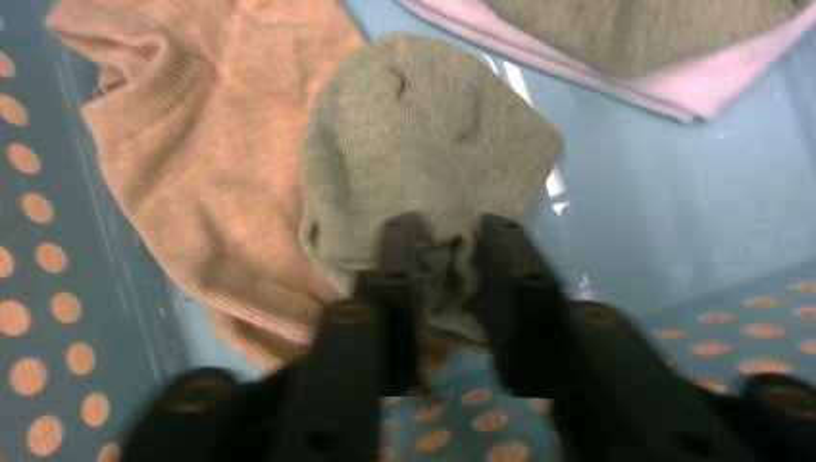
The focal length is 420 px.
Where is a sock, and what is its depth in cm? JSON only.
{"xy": [432, 145], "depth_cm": 9.7}
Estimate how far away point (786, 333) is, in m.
0.113
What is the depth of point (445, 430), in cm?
10.7
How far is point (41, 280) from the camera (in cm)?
11.3
